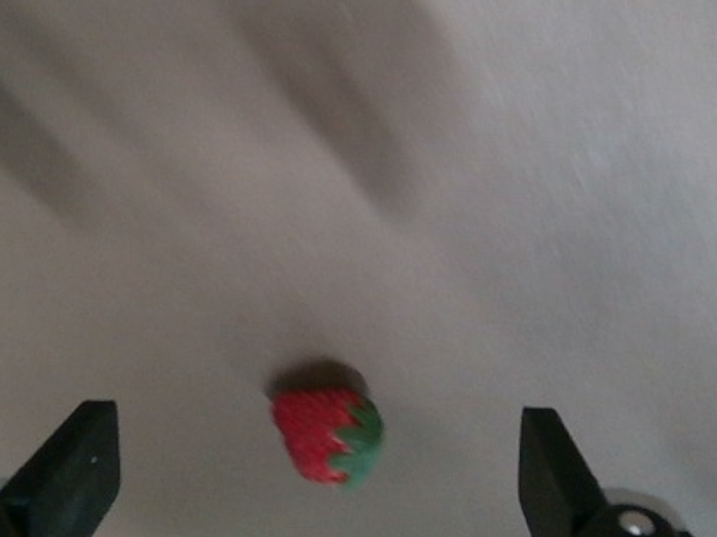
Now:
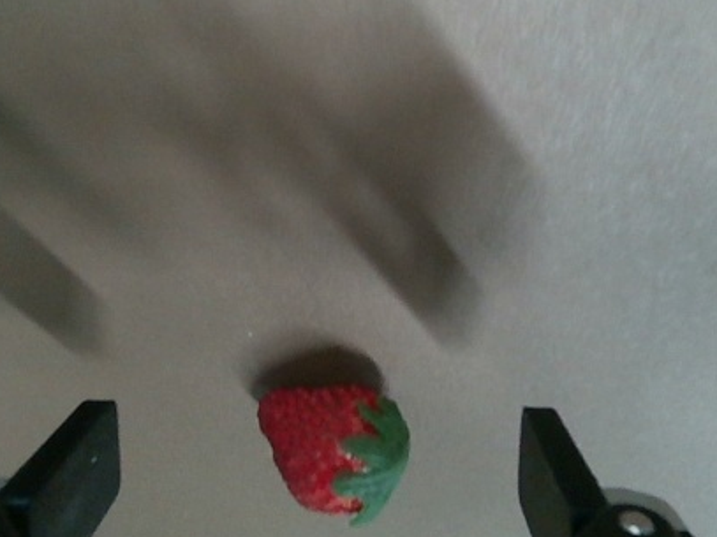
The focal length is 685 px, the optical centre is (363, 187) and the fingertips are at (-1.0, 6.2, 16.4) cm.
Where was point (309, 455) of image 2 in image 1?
[309, 439]
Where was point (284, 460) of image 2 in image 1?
[290, 443]
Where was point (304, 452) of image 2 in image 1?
[305, 437]
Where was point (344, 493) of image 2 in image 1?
[336, 468]
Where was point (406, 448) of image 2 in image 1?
[381, 435]
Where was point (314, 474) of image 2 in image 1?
[313, 453]
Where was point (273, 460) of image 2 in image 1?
[282, 442]
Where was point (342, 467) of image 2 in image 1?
[335, 449]
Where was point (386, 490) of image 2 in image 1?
[367, 466]
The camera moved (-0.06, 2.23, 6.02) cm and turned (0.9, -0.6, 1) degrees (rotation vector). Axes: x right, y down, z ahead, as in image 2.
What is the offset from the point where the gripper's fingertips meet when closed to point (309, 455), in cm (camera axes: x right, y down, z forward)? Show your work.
Same point in image 1: (309, 439)
Lens distortion: small, but there's too little parallax to triangulate reliably
Estimated depth ≈ 16.3 cm
Right of the camera = (x - centre x) × depth / focal length = (309 - 363) × 16.3 / 685 = -1.3 cm
Down from the camera = (y - centre y) × depth / focal length = (455 - 187) × 16.3 / 685 = 6.4 cm
From the fingertips = (right, down, depth) - fingertips = (-1.3, 6.4, 16.3) - (-1.0, 6.2, 16.4) = (-0.3, 0.2, -0.1) cm
Between the fingers? yes
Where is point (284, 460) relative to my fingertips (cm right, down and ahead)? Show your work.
Same point in image 1: (290, 443)
Lens distortion: small, but there's too little parallax to triangulate reliably
Estimated depth ≈ 16.7 cm
Right of the camera = (x - centre x) × depth / focal length = (284 - 363) × 16.7 / 685 = -1.9 cm
Down from the camera = (y - centre y) × depth / focal length = (460 - 187) × 16.7 / 685 = 6.7 cm
From the fingertips = (right, down, depth) - fingertips = (-1.9, 6.7, 16.7) - (-1.0, 6.2, 16.4) = (-0.9, 0.5, 0.3) cm
Between the fingers? yes
